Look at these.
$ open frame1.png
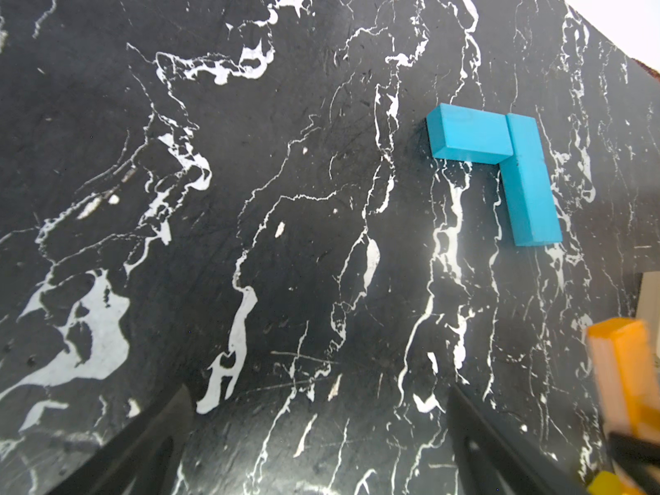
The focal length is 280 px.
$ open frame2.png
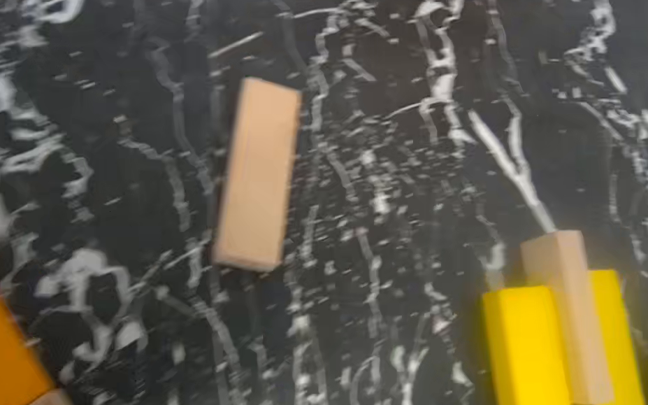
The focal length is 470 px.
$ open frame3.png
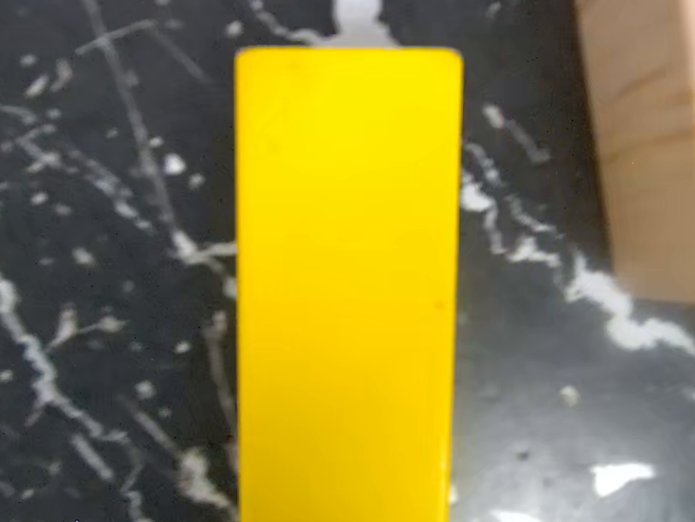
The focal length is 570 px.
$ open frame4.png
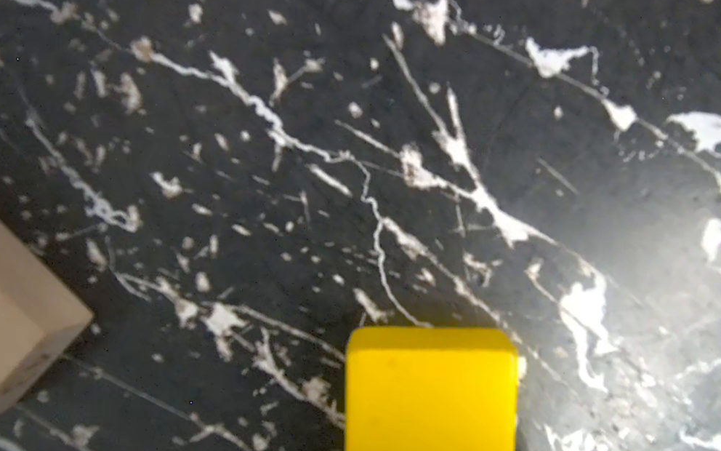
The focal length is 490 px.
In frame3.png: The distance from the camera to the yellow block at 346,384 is 7.2 cm.
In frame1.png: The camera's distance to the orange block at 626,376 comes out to 14.8 cm.
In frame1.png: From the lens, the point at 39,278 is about 10.5 cm away.
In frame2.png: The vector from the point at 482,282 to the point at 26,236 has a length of 20.1 cm.
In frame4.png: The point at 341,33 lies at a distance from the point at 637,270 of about 7.2 cm.
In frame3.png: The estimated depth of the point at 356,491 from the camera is 7.2 cm.
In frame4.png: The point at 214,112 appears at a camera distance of 9.6 cm.
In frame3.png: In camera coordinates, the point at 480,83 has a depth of 9.3 cm.
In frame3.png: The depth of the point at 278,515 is 7.2 cm.
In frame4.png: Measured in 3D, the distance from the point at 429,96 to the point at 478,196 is 2.0 cm.
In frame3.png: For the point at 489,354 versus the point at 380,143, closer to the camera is the point at 380,143.
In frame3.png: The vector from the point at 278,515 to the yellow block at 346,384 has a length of 1.8 cm.
